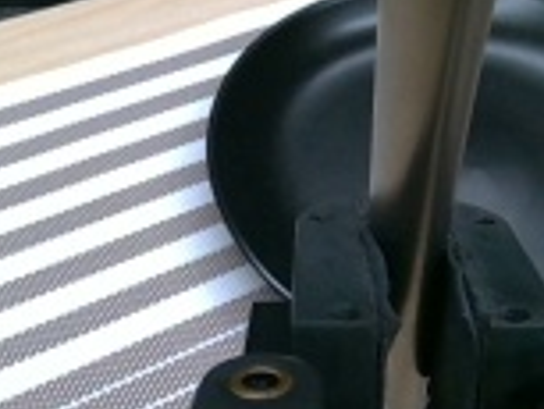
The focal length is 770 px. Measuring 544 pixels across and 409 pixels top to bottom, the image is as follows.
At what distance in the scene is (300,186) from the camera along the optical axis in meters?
0.301

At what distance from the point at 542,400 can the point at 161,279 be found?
220 millimetres

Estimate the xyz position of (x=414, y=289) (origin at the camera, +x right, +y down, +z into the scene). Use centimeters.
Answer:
(1.8, 1.1, 9.4)

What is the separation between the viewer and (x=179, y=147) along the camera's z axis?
329mm

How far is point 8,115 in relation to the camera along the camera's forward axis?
1.122 feet

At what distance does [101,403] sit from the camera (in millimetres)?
254

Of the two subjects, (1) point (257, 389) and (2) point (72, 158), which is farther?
(2) point (72, 158)

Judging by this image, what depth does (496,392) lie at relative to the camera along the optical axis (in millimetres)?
77

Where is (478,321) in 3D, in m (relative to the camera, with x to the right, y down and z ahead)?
(0.022, 0.012, 0.079)

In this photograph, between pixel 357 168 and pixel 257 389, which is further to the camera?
pixel 357 168

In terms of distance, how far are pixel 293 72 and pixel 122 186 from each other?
3.40 inches

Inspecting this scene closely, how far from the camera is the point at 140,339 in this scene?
0.269 m

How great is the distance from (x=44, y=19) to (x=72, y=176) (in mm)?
108

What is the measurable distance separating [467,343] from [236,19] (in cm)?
32.6

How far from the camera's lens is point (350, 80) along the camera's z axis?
13.31 inches

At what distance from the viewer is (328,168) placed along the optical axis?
0.308m

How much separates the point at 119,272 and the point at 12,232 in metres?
0.046

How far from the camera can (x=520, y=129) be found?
1.057 feet

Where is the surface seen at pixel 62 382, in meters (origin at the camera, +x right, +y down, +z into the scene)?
(-0.069, 0.059, 0.259)

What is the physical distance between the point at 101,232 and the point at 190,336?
5.9 cm
